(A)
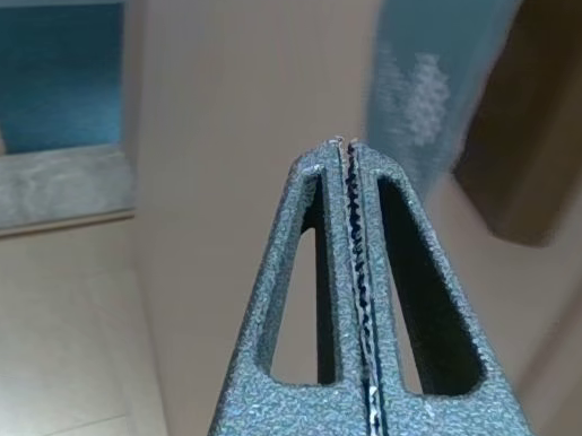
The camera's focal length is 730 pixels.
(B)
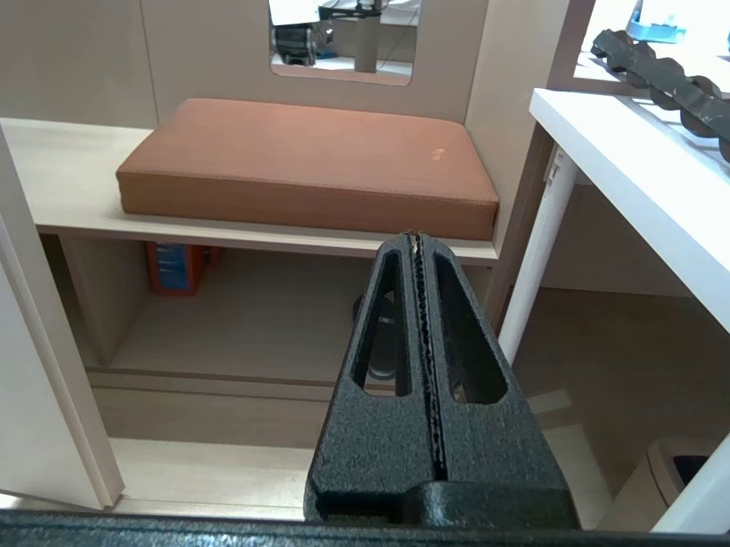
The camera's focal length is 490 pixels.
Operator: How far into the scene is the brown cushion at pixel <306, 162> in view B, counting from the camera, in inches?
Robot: 37.2
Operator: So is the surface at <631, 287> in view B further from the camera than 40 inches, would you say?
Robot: yes
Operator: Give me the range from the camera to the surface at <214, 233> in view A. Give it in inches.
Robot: 29.7
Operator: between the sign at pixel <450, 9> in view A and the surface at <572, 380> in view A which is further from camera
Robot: surface at <572, 380> in view A
